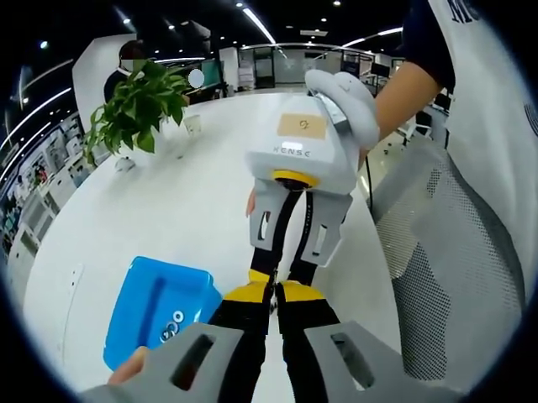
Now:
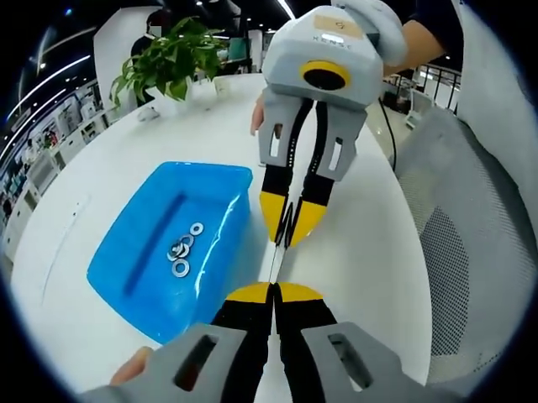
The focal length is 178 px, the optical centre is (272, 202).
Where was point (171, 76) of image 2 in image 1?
[137, 128]
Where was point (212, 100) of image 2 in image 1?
[184, 141]
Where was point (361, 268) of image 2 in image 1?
hidden
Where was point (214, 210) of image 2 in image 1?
[189, 299]
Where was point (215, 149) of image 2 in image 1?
[186, 219]
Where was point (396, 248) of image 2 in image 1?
[368, 317]
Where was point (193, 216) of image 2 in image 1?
[174, 303]
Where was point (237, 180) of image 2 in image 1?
[201, 280]
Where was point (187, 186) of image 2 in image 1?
[163, 275]
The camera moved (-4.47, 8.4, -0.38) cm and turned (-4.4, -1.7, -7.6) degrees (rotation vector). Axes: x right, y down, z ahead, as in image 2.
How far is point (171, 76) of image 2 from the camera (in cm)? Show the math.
Match in image 1: (137, 128)
Lens distortion: too large to triangulate
Depth by eye ≈ 35.4 cm
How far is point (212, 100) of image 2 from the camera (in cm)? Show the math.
Match in image 1: (184, 141)
Lens distortion: too large to triangulate
Depth by eye ≈ 58.3 cm
